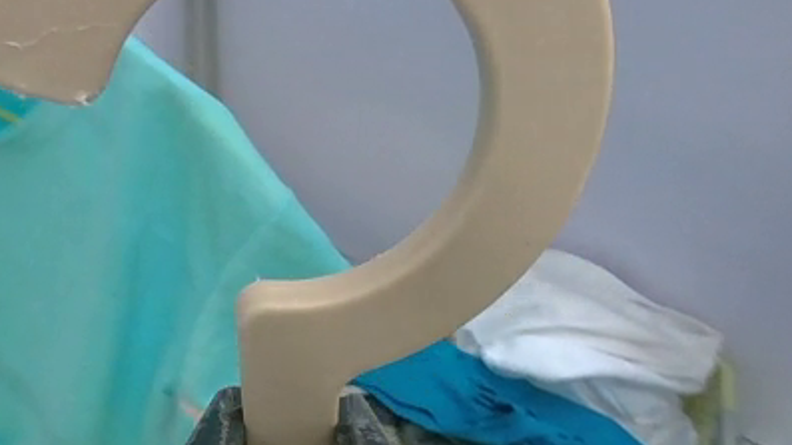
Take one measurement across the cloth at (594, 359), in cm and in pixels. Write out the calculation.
True size ≈ 12.3 cm
Edge pixels: (573, 399), (633, 290)
Apparent size = √((633 - 573)² + (399 - 290)²) = 124 px
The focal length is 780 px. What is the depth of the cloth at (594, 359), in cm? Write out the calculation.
Depth = focal length · true size / apparent size = 780 · 12.3 / 124 = 77.4 cm
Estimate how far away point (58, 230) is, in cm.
47.7
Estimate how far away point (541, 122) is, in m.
0.098
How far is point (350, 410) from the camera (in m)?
0.135
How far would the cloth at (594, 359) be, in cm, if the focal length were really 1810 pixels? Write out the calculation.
Depth = focal length · true size / apparent size = 1810 · 12.3 / 124 = 179.5 cm
